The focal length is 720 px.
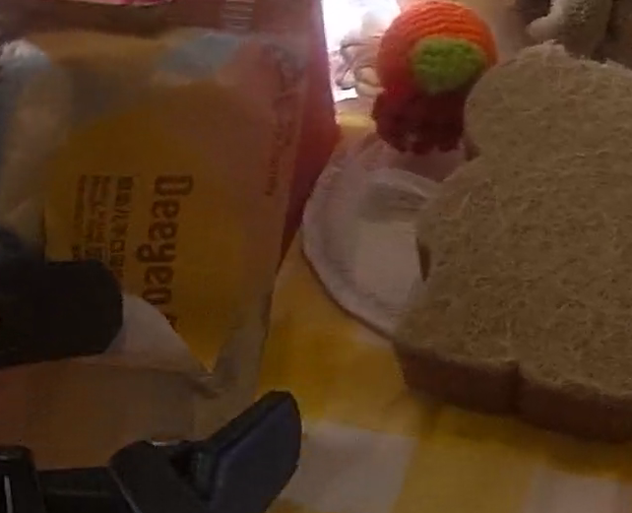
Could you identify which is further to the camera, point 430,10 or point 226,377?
point 430,10

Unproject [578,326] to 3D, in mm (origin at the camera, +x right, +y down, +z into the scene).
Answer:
(65, 18, 176)

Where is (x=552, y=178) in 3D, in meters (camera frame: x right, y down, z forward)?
(0.067, -0.022, 0.204)

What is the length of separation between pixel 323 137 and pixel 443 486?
14.3 centimetres

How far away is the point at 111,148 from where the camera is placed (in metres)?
0.144

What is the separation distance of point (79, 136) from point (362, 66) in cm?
16.7

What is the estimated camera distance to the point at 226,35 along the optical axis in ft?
0.496

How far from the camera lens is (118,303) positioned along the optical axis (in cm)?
14.6

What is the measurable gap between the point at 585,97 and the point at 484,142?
1.44 inches

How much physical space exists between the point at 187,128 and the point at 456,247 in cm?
8.5

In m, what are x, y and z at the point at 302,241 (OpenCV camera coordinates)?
(-0.005, -0.005, 0.269)

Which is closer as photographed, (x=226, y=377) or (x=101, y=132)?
(x=101, y=132)

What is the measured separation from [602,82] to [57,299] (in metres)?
0.176

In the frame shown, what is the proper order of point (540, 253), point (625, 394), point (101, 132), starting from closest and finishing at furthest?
point (101, 132) < point (625, 394) < point (540, 253)

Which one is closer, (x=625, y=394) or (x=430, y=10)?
(x=625, y=394)

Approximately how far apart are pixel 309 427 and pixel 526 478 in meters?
0.065

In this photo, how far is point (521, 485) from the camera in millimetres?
183

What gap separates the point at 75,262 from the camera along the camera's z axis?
141mm

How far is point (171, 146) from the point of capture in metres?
0.150

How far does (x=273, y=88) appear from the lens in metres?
0.160

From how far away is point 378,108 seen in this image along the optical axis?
25.9cm

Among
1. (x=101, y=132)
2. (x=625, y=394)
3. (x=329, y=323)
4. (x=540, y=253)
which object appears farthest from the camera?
(x=329, y=323)

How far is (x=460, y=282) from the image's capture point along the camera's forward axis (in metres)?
0.193
